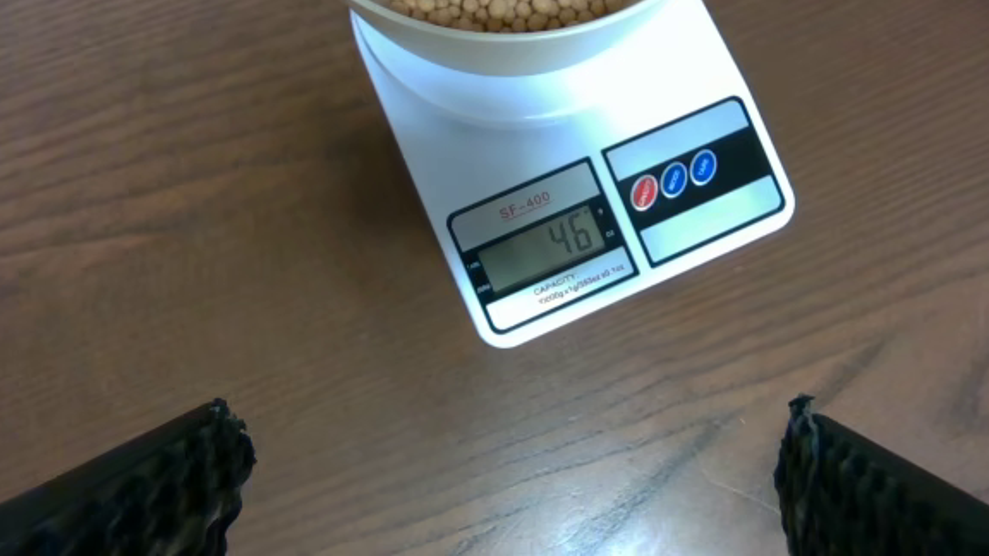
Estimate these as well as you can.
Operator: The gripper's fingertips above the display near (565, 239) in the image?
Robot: No.
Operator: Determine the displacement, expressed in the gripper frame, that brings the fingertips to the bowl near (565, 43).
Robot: Right: 0.6 inches, up: 2.1 inches, forward: 4.4 inches.
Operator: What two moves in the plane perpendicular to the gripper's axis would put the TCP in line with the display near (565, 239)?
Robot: Right: 0.8 inches, down: 1.2 inches.
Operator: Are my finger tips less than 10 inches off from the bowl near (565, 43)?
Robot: Yes.
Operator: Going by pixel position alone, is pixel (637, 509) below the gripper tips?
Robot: Yes.
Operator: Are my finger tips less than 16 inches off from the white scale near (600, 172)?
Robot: Yes.
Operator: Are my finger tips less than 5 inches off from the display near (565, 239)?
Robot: No.
